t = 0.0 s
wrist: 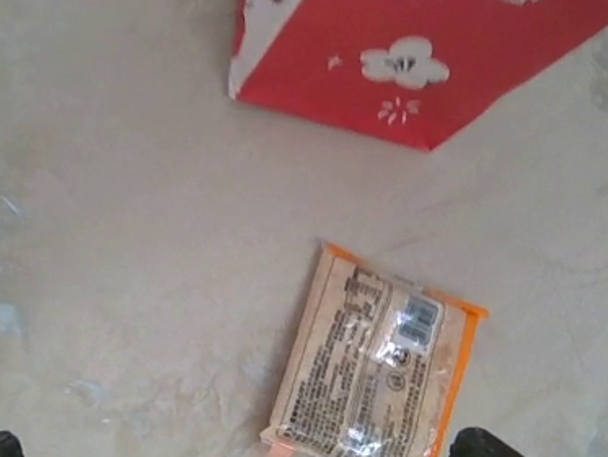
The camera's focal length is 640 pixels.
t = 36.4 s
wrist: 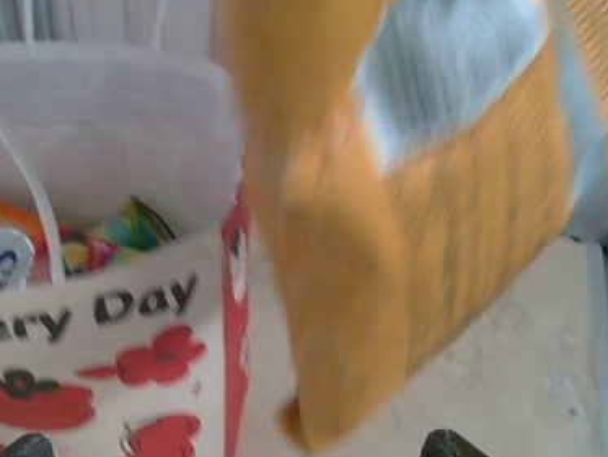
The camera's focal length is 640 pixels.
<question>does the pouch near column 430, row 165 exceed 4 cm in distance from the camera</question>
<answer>yes</answer>
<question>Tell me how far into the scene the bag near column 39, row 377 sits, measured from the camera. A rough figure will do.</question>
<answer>approx. 25 cm</answer>
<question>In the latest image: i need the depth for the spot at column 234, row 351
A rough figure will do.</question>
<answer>approx. 30 cm</answer>
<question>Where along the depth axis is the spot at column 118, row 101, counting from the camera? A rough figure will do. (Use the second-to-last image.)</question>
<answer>approx. 27 cm</answer>
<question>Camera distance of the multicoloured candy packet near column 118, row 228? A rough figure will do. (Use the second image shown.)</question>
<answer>approx. 40 cm</answer>
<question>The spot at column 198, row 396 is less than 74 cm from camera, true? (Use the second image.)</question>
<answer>yes</answer>
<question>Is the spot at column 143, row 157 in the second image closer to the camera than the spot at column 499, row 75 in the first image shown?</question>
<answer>no</answer>
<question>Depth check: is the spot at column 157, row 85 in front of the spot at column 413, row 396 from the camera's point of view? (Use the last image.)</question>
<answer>yes</answer>
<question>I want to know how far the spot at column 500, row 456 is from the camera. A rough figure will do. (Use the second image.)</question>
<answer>approx. 49 cm</answer>
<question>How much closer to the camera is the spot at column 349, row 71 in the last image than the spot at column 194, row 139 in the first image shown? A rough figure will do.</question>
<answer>19 cm</answer>
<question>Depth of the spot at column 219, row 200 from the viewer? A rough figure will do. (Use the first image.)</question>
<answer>approx. 28 cm</answer>
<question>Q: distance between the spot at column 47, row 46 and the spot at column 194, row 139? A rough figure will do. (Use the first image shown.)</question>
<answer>approx. 8 cm</answer>
